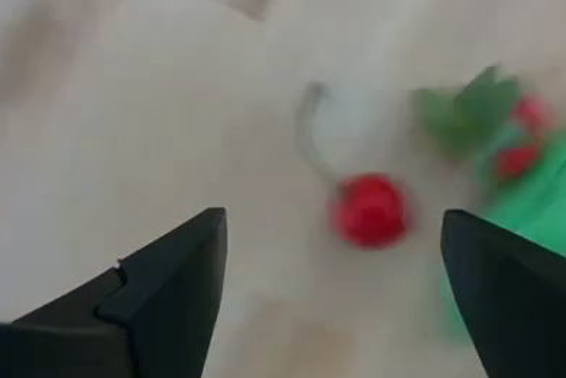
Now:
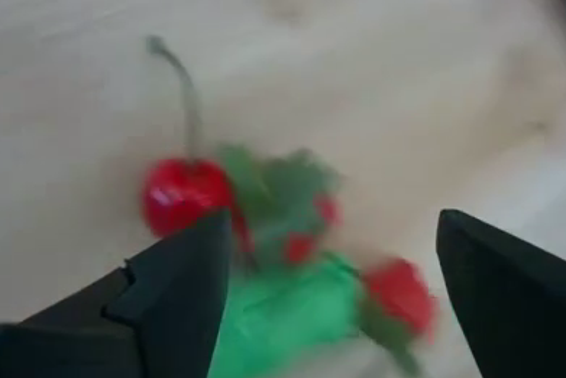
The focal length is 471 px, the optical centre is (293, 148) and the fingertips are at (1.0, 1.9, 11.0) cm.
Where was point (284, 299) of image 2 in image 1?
[555, 186]
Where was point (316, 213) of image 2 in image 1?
[519, 122]
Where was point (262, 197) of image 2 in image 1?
[464, 128]
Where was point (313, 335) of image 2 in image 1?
out of view
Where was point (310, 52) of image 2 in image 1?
out of view
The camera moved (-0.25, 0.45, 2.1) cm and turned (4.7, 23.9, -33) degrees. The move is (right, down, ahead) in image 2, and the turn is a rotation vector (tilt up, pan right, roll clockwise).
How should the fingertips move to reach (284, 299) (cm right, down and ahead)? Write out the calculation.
Same point in image 1: (555, 186)
Lens distortion: small
With the camera's turn undone = (555, 186) rotated by (-4.7, -23.9, 33) degrees = (282, 290)
Parallax in y = 290 - 299 = -9 px, too small to triangulate
Depth ≈ 14.4 cm
Right of the camera = (x - centre x) · depth / focal length = (284 - 293) · 14.4 / 471 = -0.3 cm
Down from the camera = (y - centre y) · depth / focal length = (299 - 148) · 14.4 / 471 = 4.6 cm
From the fingertips = (right, down, depth) - fingertips = (-0.3, 4.6, 14.4) - (1.0, 1.9, 11.0) = (-1.3, 2.7, 3.4) cm
If I closed now, would that point be between the fingertips? no
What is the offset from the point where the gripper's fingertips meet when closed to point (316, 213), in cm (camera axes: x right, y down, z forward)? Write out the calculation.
Same point in image 1: (519, 122)
Lens distortion: too large to triangulate
Depth ≈ 15.1 cm
Right of the camera = (x - centre x) · depth / focal length = (316 - 293) · 15.1 / 471 = 0.7 cm
Down from the camera = (y - centre y) · depth / focal length = (213 - 148) · 15.1 / 471 = 2.1 cm
From the fingertips = (right, down, depth) - fingertips = (0.7, 2.1, 15.1) - (1.0, 1.9, 11.0) = (-0.3, 0.2, 4.1) cm
If I closed now, would that point be between the fingertips? no
